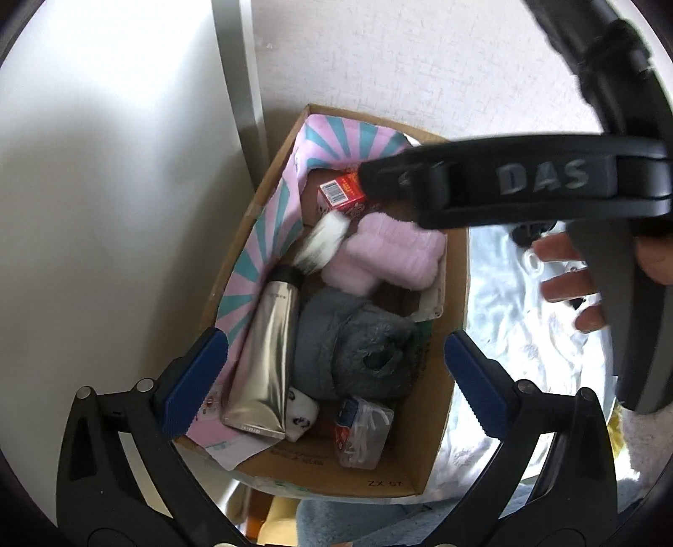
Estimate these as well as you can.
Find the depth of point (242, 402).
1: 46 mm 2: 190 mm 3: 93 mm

2

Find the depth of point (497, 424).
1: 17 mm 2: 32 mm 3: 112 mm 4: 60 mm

4

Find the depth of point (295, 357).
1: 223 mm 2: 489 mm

1

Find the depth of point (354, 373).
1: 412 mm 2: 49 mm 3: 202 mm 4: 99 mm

3

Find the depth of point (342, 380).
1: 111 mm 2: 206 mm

2

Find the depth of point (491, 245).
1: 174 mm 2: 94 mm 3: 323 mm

3

